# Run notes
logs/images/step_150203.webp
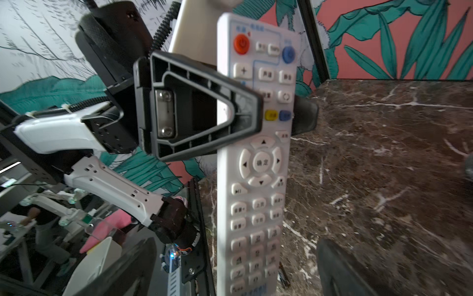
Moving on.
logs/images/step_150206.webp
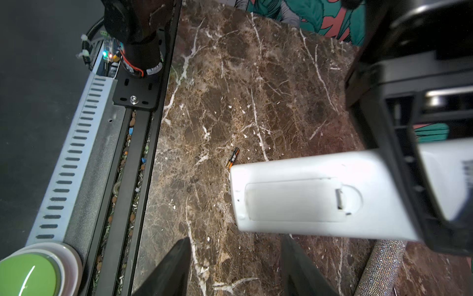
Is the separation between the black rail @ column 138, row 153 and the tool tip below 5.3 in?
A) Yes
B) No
B
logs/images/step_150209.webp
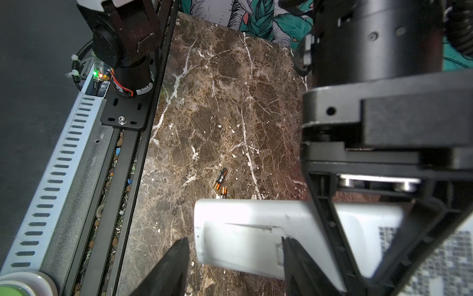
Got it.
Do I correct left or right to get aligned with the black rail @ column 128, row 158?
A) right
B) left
B
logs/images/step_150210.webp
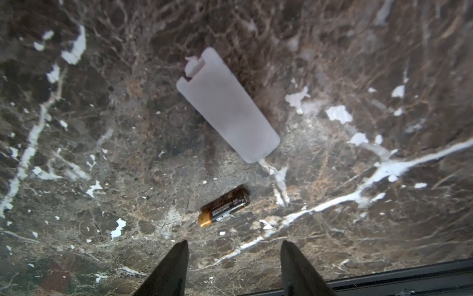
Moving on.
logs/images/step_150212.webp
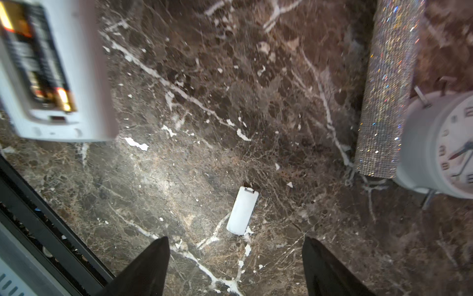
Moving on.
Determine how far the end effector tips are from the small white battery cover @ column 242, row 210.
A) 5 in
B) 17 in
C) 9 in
A
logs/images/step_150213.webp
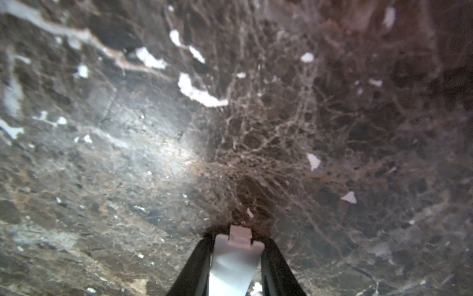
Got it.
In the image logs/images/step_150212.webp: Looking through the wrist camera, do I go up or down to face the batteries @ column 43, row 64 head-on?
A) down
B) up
B
